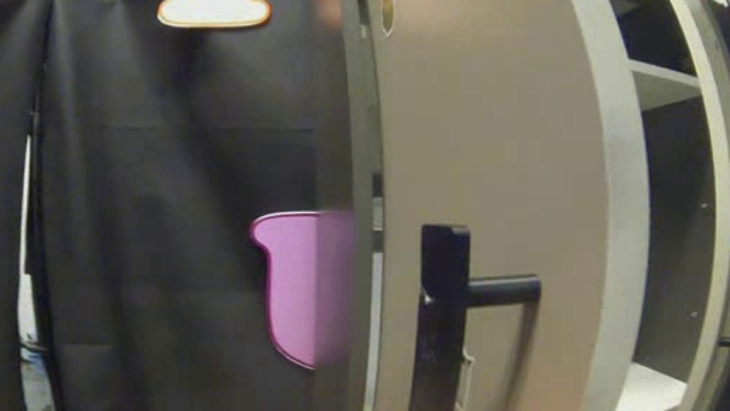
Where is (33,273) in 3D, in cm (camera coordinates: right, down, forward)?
(-48.2, 11.4, 52.7)

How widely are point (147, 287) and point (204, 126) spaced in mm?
291

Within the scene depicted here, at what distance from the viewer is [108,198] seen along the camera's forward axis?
58.7 centimetres

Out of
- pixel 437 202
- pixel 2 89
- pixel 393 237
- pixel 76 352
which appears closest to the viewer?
pixel 437 202

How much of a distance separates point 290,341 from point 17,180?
0.492 m

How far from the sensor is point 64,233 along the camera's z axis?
0.547 metres

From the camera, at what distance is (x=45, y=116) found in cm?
53.4

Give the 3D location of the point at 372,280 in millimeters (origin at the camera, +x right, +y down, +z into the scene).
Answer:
(7, 62, 329)

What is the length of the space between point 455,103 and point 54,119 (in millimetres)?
596

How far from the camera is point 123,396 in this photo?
574mm

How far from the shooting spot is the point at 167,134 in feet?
2.022

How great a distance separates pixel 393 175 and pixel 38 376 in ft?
2.130

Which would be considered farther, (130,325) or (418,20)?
(130,325)

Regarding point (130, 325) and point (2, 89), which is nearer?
point (2, 89)

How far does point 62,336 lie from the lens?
536mm

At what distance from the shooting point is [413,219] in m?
0.286

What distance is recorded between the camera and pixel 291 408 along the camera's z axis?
0.665 meters

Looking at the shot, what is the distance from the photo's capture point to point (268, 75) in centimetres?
64.4

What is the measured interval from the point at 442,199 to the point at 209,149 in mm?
480

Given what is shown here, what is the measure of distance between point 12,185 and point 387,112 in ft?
1.711

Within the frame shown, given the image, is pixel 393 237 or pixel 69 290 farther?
pixel 69 290

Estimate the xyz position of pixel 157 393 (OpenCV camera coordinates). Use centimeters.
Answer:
(-31.6, 34.7, 60.9)

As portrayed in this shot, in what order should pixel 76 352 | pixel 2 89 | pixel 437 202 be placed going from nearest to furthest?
pixel 437 202 → pixel 2 89 → pixel 76 352
